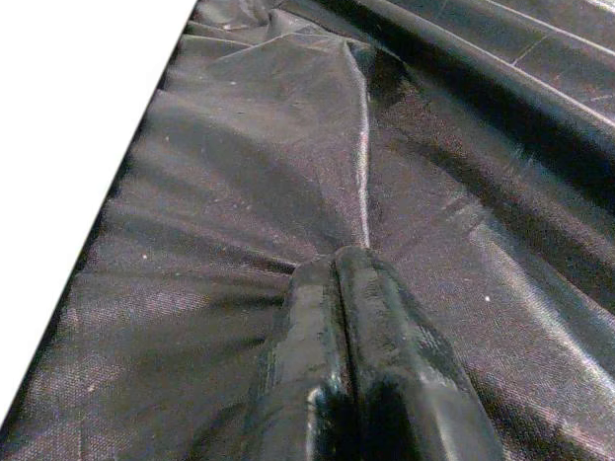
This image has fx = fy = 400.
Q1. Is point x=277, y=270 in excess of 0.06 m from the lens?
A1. Yes

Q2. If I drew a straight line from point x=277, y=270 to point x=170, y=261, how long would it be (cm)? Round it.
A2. 3 cm

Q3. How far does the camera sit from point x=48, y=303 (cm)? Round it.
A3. 11 cm

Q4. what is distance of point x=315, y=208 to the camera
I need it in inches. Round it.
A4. 5 in

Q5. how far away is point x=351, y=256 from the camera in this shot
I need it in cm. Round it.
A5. 8 cm

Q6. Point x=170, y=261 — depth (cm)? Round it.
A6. 12 cm

